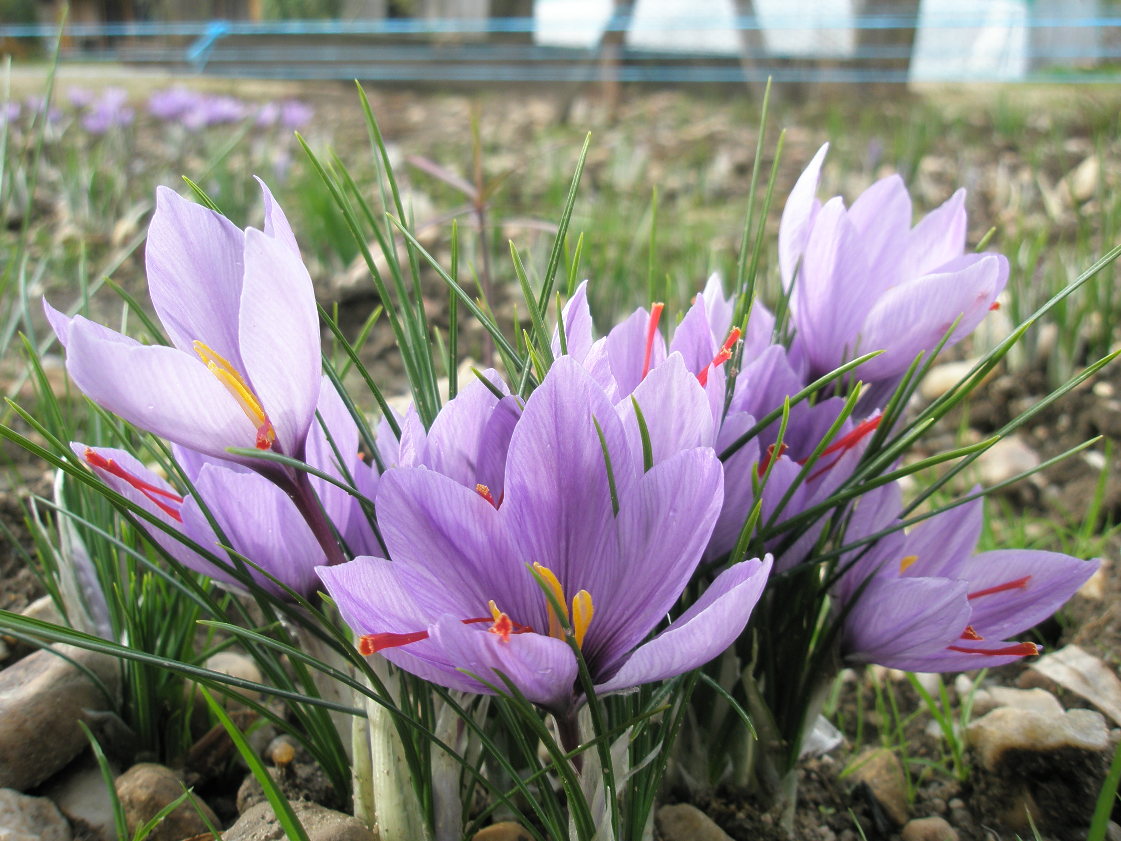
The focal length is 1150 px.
The length of the yellow stamen seen at 237,389 is what in centimeters? Reply in plain English.
Answer: Around 2.2 centimetres, longest side.
0.9 centimetres of clearance, enough for the purple petal seen at 564,473?
Answer: Nope.
How wide do my fingers need to spread to hold the saffron flower seen at 557,538 in centimeters? Reply in plain English.
Answer: The saffron flower seen at 557,538: about 6.5 centimetres.
How broad is the yellow stamen seen at 237,389 in centimeters? Reply in plain English.
Answer: It's about 0.3 centimetres across.
